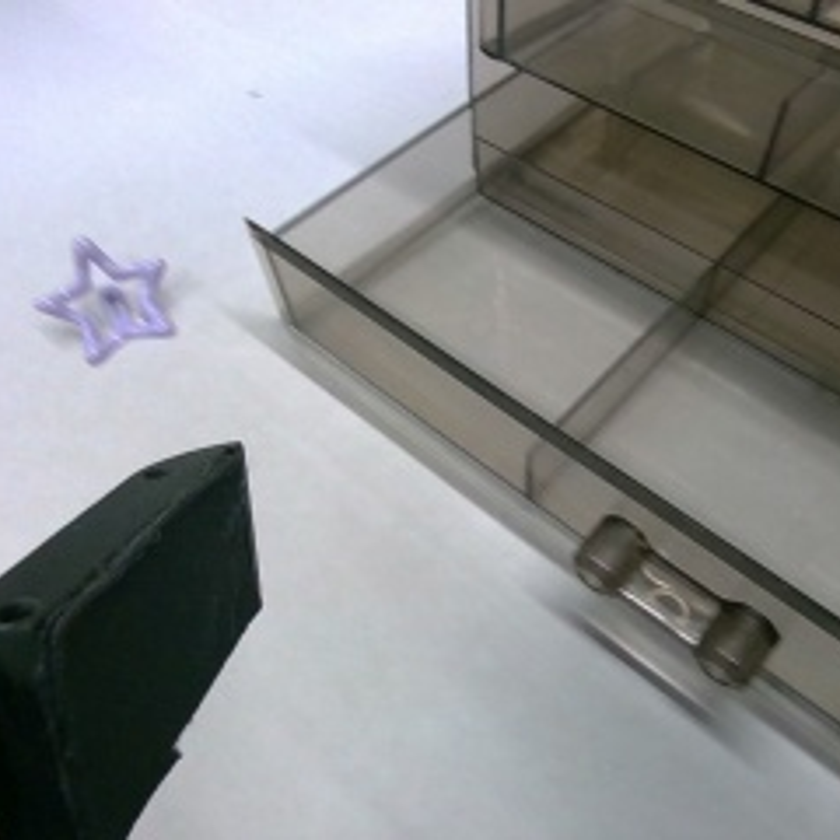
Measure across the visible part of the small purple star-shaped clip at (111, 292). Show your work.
True size ≈ 2.6 cm
Edges: (54, 314), (162, 273)
Size in the image = sqrt((162 - 54)^2 + (314 - 273)^2) = 116 px
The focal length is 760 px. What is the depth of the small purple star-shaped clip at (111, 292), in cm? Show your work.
Distance from the camera = focal length * true size / size in the image = 760 * 2.6 / 116 = 17.0 cm
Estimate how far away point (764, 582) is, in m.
0.12
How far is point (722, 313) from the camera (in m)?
0.19
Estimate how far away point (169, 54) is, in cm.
26.0
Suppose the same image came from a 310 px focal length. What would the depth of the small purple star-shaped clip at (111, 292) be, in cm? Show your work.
Distance from the camera = focal length * true size / size in the image = 310 * 2.6 / 116 = 6.9 cm
